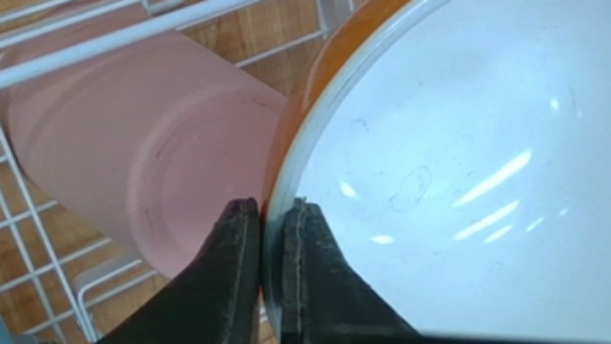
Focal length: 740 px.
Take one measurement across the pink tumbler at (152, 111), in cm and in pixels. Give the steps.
Physical size ~ 6.2 cm
Edges: (80, 215), (199, 45)
Size in pixels = sqrt((199 - 80)**2 + (215 - 45)**2) = 208 px
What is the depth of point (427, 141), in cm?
17.8
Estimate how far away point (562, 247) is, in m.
0.188
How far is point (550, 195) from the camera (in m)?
0.187
